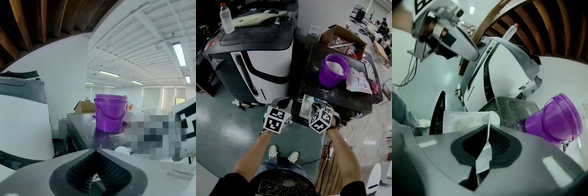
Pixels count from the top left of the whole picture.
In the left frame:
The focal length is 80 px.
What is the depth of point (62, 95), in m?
1.46
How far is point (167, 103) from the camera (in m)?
3.84
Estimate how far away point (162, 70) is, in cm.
267.7
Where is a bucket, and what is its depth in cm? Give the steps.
Pixel: (109, 112)
Edge pixels: (95, 113), (126, 113)
Size in pixels = 126 - 95 = 31 px
Actual size ≈ 14.0 cm
Distance = focal length * actual size / size in pixels = 80 * 14.0 / 31 = 36.1 cm
